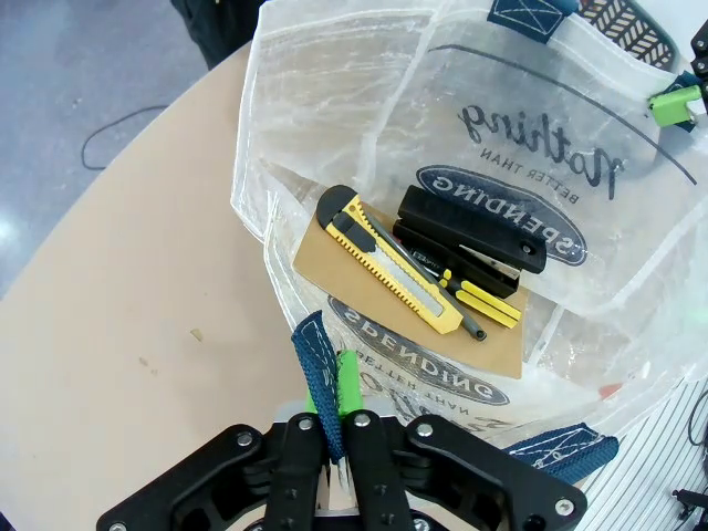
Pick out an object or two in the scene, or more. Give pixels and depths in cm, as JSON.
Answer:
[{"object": "yellow utility knife", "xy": [387, 277], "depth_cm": 21.7}, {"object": "brown card", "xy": [503, 346], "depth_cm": 23.3}]

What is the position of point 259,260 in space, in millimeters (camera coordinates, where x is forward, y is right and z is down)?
(348, -92, -23)

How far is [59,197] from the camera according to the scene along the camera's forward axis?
1.213 m

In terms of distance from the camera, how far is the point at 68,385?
1.025ft

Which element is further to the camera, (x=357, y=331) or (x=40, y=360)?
(x=40, y=360)

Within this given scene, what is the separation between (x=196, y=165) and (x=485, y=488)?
364 mm

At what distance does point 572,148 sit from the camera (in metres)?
0.169

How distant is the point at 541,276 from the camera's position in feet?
0.781

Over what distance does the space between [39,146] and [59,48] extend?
0.582 meters

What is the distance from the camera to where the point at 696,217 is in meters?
0.160

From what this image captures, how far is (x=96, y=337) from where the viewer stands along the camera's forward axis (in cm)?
32.2

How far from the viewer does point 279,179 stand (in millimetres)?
221

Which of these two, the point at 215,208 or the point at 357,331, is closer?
the point at 357,331

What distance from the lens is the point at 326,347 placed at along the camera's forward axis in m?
0.138

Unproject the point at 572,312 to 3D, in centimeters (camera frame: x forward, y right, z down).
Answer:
(25.0, 14.5, 1.8)

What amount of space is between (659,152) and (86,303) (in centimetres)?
45.5

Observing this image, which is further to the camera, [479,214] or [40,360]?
[40,360]

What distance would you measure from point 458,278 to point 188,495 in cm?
19.1
